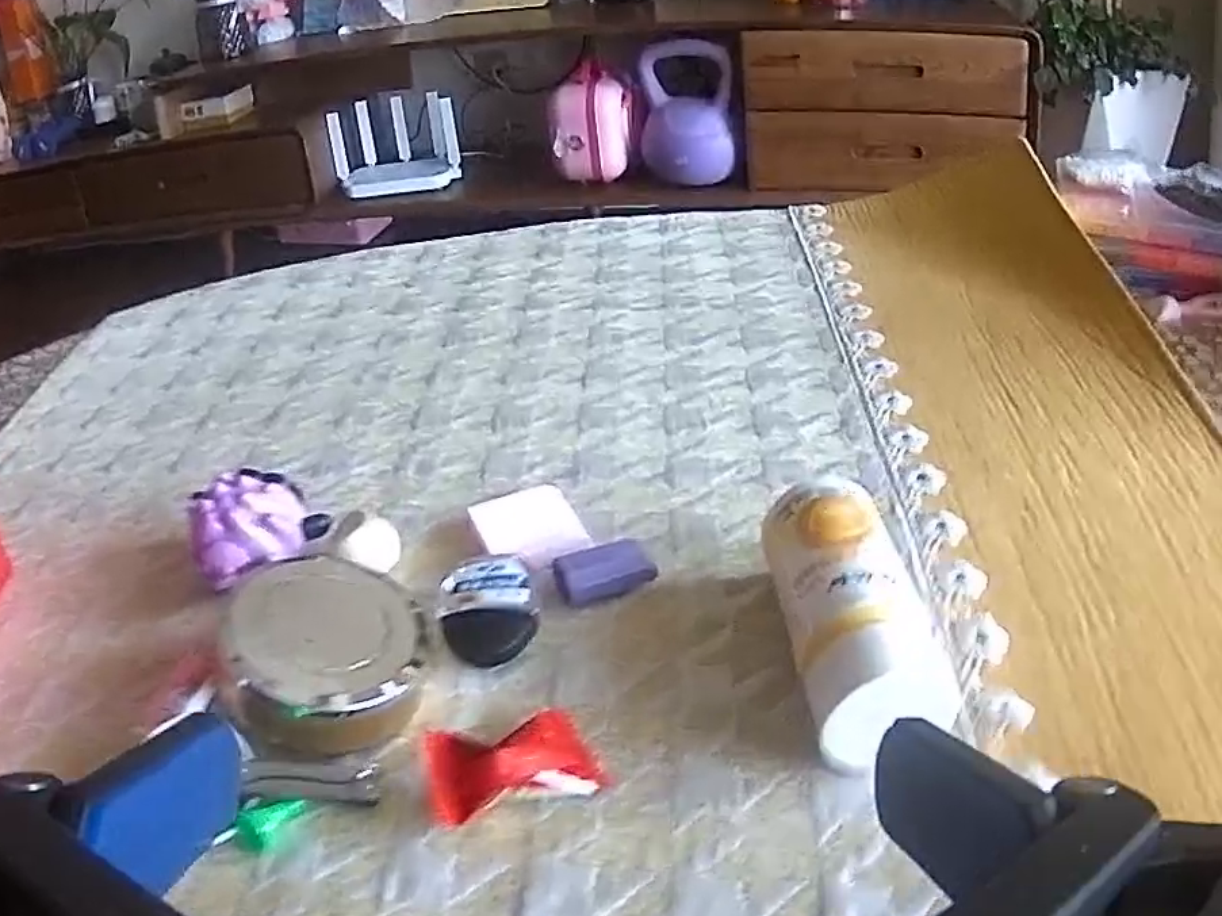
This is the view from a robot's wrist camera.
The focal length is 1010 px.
Reading the image from left to right, which do you come to first, the red wrapper or the white-and-yellow bottle near 854,614? Return JSON. Answer: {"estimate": "the red wrapper"}
Which way would a fan aimed from the purple spiky toy at the white-and-yellow bottle near 854,614 push the air, right or left as seen by the camera? Return JSON. Answer: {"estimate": "right"}
Sorting detections by x ascending, would the purple spiky toy come before or after an object sitting exactly at the image centre? Return JSON. Answer: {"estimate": "before"}
